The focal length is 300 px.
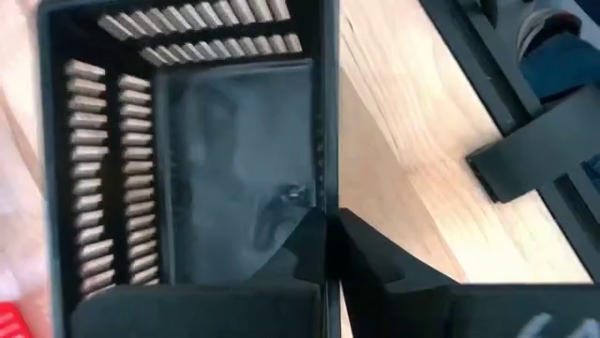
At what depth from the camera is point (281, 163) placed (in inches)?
5.89

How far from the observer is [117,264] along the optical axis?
13.5 cm

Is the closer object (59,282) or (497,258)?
(59,282)

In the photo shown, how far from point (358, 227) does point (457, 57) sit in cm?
9.9

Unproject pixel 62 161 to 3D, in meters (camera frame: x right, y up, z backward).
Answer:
(-0.091, 0.004, -0.114)

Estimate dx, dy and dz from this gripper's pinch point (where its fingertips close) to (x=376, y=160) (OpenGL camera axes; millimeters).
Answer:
(25, 25, -34)

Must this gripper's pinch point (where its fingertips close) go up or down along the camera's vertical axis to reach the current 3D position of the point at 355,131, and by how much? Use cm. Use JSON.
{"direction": "up", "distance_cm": 3.8}

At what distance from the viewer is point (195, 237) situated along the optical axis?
159mm

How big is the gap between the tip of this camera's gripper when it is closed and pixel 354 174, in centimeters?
4.3

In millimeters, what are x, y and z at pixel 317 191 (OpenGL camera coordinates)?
(7, -9, -147)

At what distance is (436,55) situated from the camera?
0.138 meters

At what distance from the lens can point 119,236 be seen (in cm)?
13.7

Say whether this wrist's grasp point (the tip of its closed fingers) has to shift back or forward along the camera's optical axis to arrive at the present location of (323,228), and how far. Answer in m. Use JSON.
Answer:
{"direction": "back", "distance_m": 0.021}

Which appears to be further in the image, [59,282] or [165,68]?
[165,68]

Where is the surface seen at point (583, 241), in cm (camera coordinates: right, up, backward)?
(12.1, -3.0, -13.0)

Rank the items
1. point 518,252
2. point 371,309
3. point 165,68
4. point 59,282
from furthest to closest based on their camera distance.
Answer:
point 165,68
point 518,252
point 59,282
point 371,309

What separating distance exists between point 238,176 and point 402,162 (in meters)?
0.080

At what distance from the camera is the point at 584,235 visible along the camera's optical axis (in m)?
0.129

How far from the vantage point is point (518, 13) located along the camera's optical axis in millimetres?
130

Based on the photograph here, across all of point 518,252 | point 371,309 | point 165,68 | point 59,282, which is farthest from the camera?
point 165,68

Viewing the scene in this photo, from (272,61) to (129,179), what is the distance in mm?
89

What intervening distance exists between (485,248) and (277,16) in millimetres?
134

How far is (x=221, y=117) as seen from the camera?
15.3 centimetres

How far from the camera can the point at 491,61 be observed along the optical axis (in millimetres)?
134

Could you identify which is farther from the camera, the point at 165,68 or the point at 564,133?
the point at 165,68

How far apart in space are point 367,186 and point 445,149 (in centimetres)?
3.9

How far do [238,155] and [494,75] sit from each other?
0.408 ft
